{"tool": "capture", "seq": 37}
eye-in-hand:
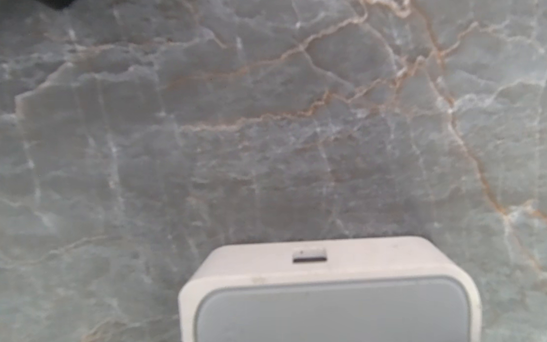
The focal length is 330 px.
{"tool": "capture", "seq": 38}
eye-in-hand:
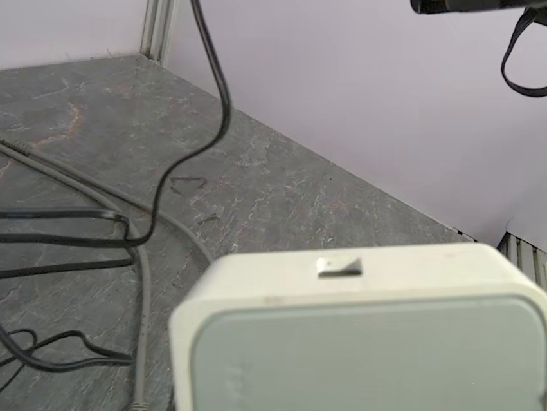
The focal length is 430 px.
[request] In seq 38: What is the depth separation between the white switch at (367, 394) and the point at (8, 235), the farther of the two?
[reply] About 13.5 inches.
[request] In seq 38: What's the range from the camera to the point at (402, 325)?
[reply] About 2.9 inches.
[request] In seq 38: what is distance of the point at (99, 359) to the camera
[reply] About 13.8 inches.
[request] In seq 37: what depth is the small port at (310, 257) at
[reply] About 3.2 inches.
